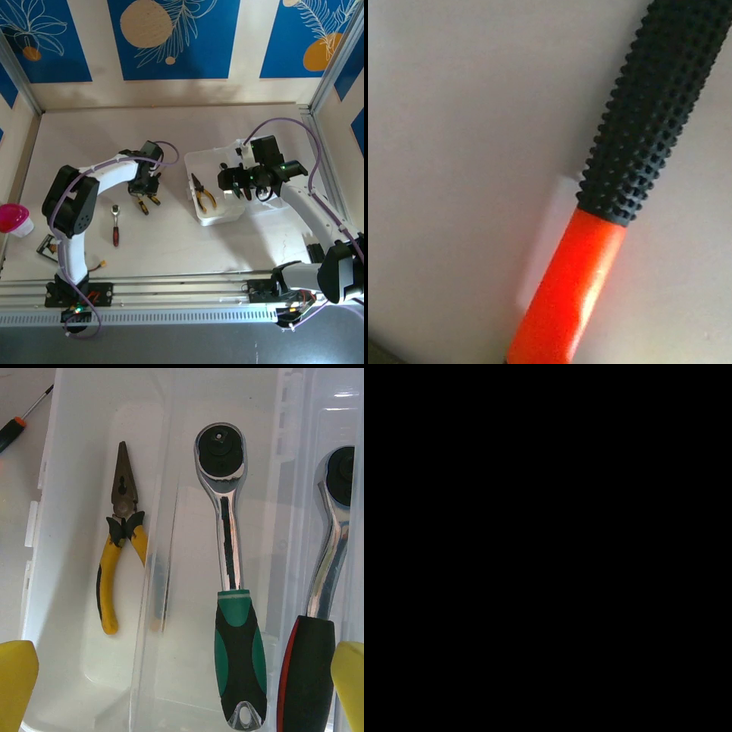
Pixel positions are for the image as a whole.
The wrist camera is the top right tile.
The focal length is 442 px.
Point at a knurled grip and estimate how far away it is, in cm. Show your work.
Pixel: (655, 110)
Opposite edges: (620, 76), (690, 108)
Apparent size = √((690 - 620)² + (108 - 76)²) = 77 px
Actual size ≈ 1.3 cm
Distance from the camera = focal length × actual size / apparent size = 442 × 1.3 / 77 = 7.5 cm
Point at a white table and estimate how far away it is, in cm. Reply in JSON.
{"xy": [373, 115], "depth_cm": 7.9}
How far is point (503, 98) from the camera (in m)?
0.078
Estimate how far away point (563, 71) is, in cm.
7.6
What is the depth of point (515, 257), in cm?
8.5
